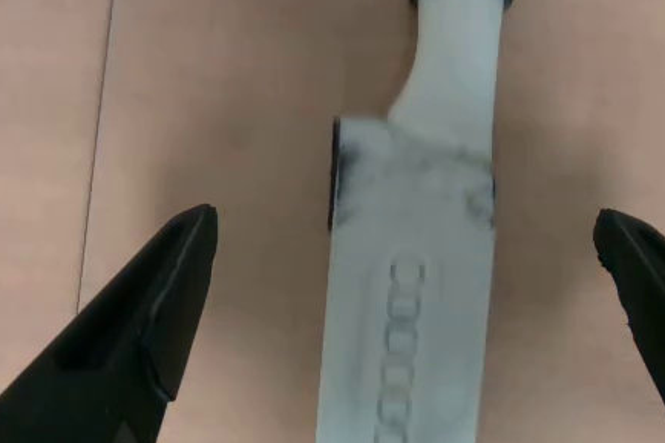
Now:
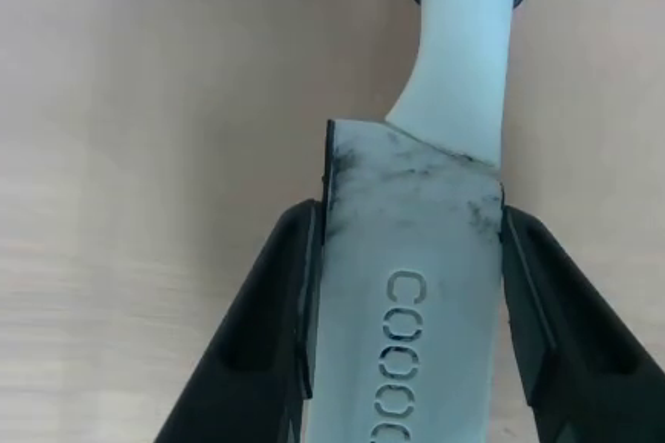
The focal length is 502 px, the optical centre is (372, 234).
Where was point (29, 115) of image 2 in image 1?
[3, 106]
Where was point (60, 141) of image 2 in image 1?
[36, 135]
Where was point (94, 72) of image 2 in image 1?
[73, 58]
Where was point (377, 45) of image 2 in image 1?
[387, 28]
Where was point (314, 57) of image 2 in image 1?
[316, 41]
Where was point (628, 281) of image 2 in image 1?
out of view
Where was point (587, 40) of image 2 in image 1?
[626, 23]
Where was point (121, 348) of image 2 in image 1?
hidden
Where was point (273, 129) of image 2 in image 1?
[269, 123]
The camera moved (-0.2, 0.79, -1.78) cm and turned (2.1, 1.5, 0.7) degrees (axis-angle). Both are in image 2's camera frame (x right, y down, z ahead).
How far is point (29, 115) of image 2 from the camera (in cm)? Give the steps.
Match in image 1: (3, 106)
Lens distortion: small
Without the rotation = (3, 106) rotated by (-2.1, -1.5, -0.7) degrees = (-16, 128)
Disparity in x = -16 - 29 = -45 px
Pixels from centre = -16 - 372 = -388 px
Depth = (focal length * move right - pixels from centre * move ahead) / disparity = (502 * (-0.2) - (-388) * (-1.78)) / (-45) = (-100.4 - 690.64) / (-45) = -791.04 / (-45) = 17.6 cm
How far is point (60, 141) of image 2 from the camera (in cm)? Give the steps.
Match in image 1: (36, 135)
Lens distortion: small
Without the rotation = (36, 135) rotated by (-2.1, -1.5, -0.7) degrees = (18, 157)
Disparity in x = 18 - 60 = -42 px
Pixels from centre = 18 - 372 = -354 px
Depth = (focal length * move right - pixels from centre * move ahead) / disparity = (502 * (-0.2) - (-354) * (-1.78)) / (-42) = (-100.4 - 630.12) / (-42) = -730.52 / (-42) = 17.4 cm
